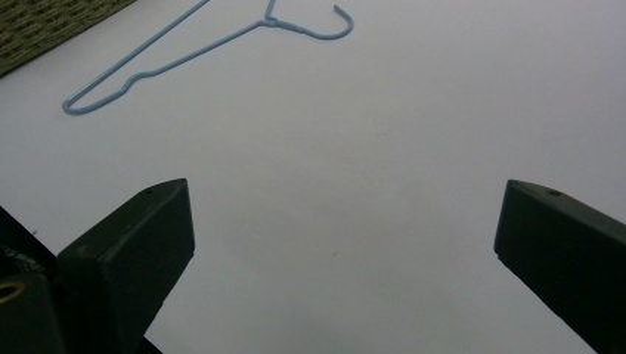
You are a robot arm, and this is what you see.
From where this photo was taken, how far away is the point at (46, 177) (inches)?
About 10.1 in
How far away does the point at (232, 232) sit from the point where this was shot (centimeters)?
About 21.6 cm
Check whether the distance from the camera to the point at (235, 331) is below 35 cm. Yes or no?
Yes
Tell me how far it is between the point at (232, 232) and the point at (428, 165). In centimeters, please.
About 14.7 cm
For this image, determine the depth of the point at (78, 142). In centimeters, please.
About 27.7 cm
